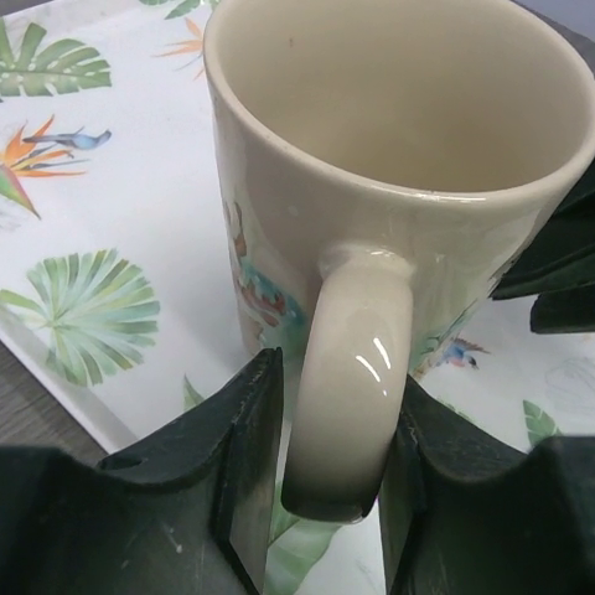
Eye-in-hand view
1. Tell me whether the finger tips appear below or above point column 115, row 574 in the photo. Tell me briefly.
In the photo, the finger tips are above point column 115, row 574.
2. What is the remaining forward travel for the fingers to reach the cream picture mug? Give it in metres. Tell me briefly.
0.080 m from the fingertips.
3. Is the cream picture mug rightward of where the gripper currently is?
Yes.
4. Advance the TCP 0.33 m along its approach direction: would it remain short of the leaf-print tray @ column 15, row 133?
No.
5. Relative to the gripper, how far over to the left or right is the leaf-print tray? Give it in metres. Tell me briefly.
0.171 m to the left, more or less.
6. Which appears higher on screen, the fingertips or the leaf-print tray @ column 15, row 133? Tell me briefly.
In the image, the leaf-print tray @ column 15, row 133 appears higher than the fingertips.
